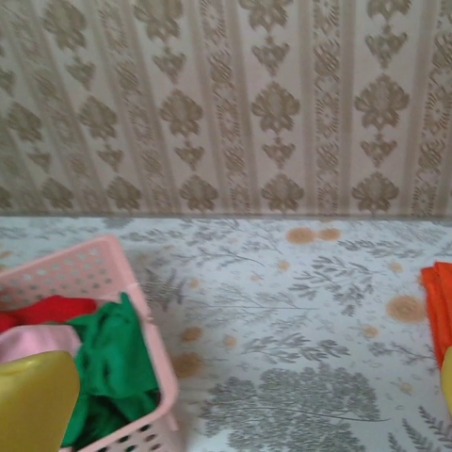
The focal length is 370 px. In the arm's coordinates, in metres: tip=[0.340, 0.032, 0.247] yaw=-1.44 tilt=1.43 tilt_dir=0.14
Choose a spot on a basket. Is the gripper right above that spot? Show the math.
Basket: pixel (92, 268)
Going straight down, the gripper lands: below the picture
Error right in the picture ≈ -0.216 m
Error up in the picture ≈ 0.284 m
Picture right, in the arm's axes = (cos(yaw), sin(yaw)) = (cos(-1.44), sin(-1.44)) = (0.130, -0.991)
Picture up, in the arm's axes = (-sin(yaw), cos(yaw)) = (0.991, 0.130)
Move = error right × picture right + error up × picture up = -0.216 × (0.130, -0.991) + 0.284 × (0.991, 0.130) = (0.253, 0.251) m
New position = tip + move = (0.340, 0.032) + (0.253, 0.251) = (0.593, 0.283) m
Distance to move = √(0.253² + 0.251²) = 0.356 m
Lined up (within 0.02 m)? 0.356 ≥ 0.02, so no
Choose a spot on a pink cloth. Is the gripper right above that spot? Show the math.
Pink cloth: pixel (19, 343)
Going straight down, the gripper lands: below the picture
Error right in the picture ≈ -0.214 m
Error up in the picture ≈ 0.143 m
Picture right, in the arm's axes = (cos(yaw), sin(yaw)) = (cos(-1.44), sin(-1.44)) = (0.130, -0.991)
Picture up, in the arm's axes = (-sin(yaw), cos(yaw)) = (0.991, 0.130)
Move = error right × picture right + error up × picture up = -0.214 × (0.130, -0.991) + 0.143 × (0.991, 0.130) = (0.114, 0.231) m
New position = tip + move = (0.340, 0.032) + (0.114, 0.231) = (0.454, 0.263) m
Distance to move = √(0.114² + 0.231²) = 0.258 m
Lined up (within 0.02 m)? 0.258 ≥ 0.02, so no
